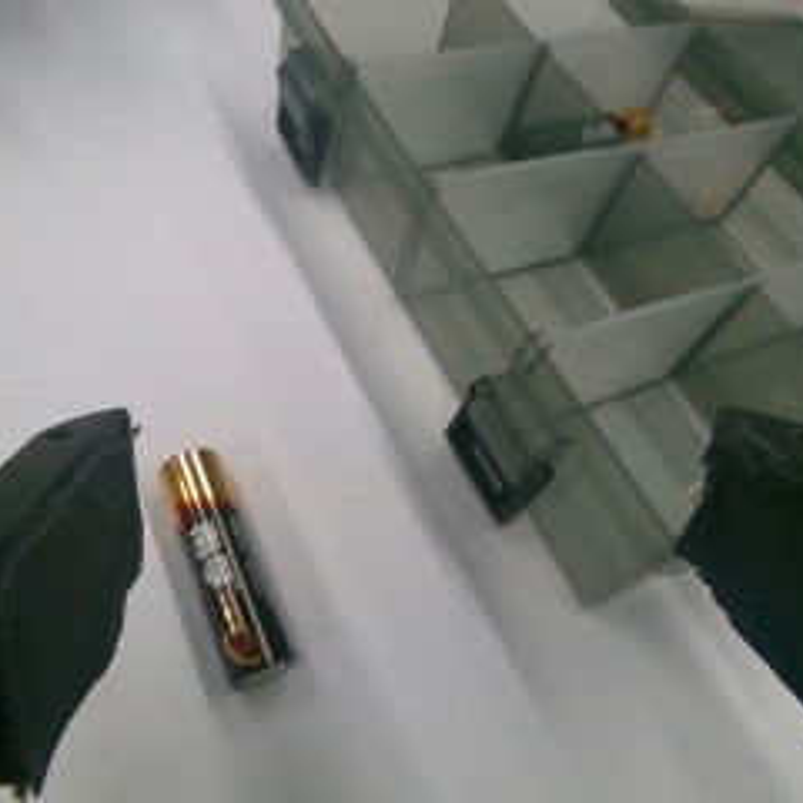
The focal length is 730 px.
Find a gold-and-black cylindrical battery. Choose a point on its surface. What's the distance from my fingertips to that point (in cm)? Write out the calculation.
Where the fingertips would meet: at (411, 443), depth ≈ 11.2 cm
Gold-and-black cylindrical battery: at (239, 607), depth ≈ 14.2 cm
Ahead = object depth − fingertip depth = 14.2 − 11.2 = 3.0 cm
Right of the fingertips ≈ -3.1 cm
Down from the fingertips ≈ 3.4 cm
Total distance = √(ahead² + right² + down²) = √(3.0² + (-3.1)² + 3.4²) = 5.5 cm
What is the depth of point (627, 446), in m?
0.192
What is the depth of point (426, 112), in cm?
21.7
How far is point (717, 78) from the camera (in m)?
0.236
